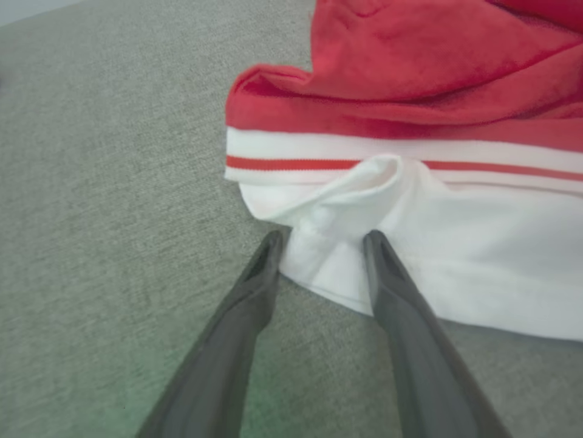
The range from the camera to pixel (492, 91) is 10.9 centimeters.
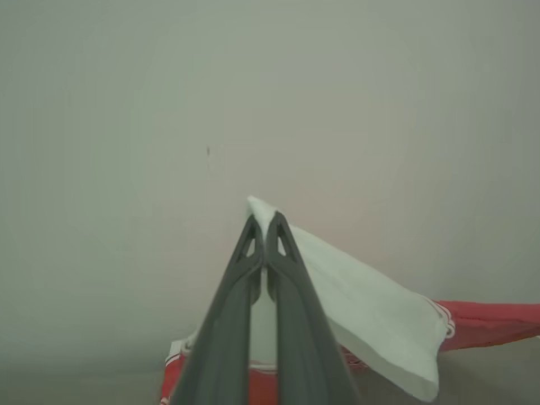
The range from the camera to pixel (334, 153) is 43.4 centimeters.
